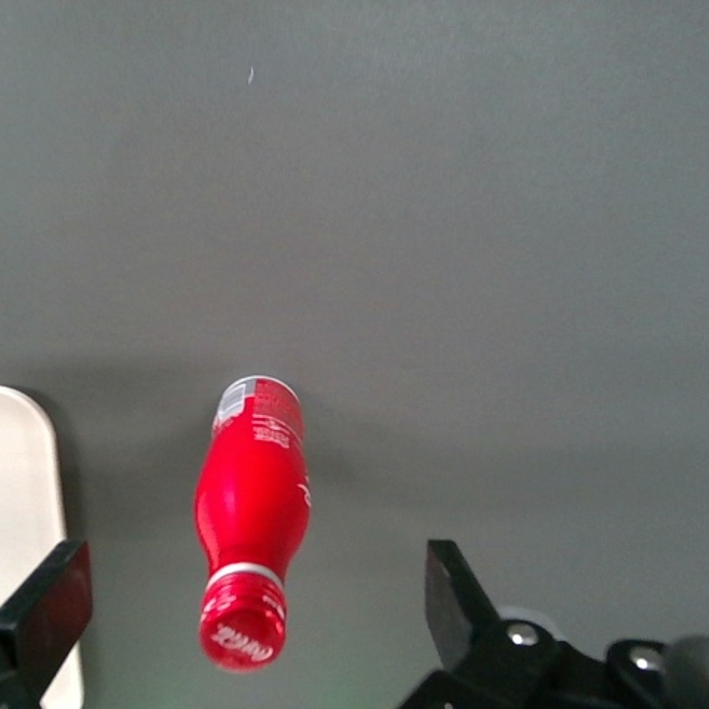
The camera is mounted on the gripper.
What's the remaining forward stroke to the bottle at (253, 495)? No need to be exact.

I'd say 3 inches.

